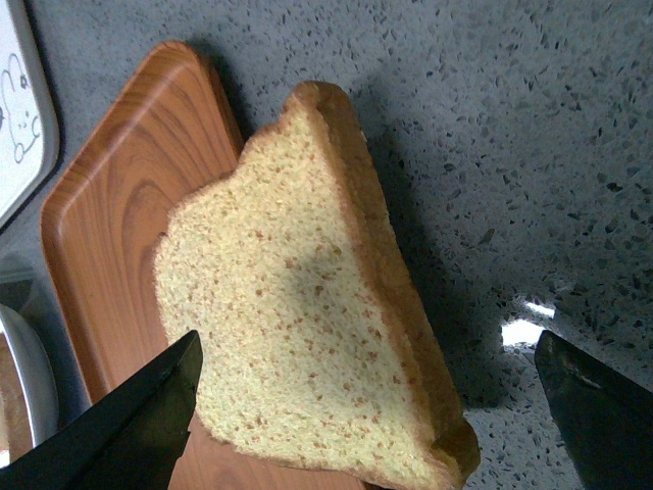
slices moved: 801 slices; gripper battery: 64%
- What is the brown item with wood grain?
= It is a wood-look tray with a raised rim.
- Can you tell how much farther the camera is from pixel (279, 459) than from pixel (368, 369) (m)? Just the number.
= 0.035
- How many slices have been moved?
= 801 slices have been moved.
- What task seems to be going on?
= Picking up or placing bread
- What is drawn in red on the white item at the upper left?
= The drawing is in grey-blue lines, not red
- how far is the grey speckled table located at (532, 152) from pixel (406, 144) in real life
Use m. Just the number.
= 0.038
